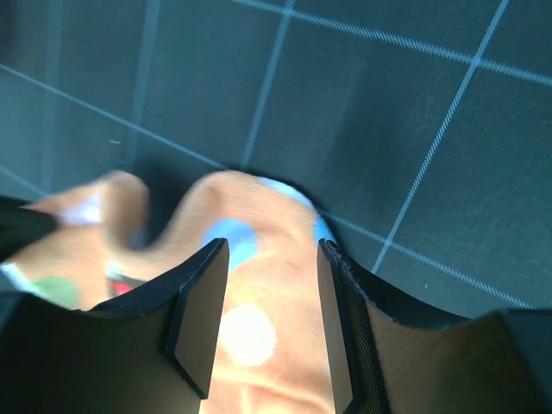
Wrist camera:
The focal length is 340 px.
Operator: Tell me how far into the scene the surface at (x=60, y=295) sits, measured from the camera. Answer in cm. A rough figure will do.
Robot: 25
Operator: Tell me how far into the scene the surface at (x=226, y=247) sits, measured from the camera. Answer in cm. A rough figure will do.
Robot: 14
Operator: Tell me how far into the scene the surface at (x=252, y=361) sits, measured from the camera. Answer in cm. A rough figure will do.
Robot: 26
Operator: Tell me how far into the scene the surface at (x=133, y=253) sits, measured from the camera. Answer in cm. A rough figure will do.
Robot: 24
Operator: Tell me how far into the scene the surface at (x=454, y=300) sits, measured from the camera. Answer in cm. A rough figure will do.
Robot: 20
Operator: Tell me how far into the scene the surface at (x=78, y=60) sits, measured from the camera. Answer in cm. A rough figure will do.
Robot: 28
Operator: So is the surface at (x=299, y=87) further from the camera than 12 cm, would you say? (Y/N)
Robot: Y
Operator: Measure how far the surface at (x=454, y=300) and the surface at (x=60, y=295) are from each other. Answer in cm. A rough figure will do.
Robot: 27
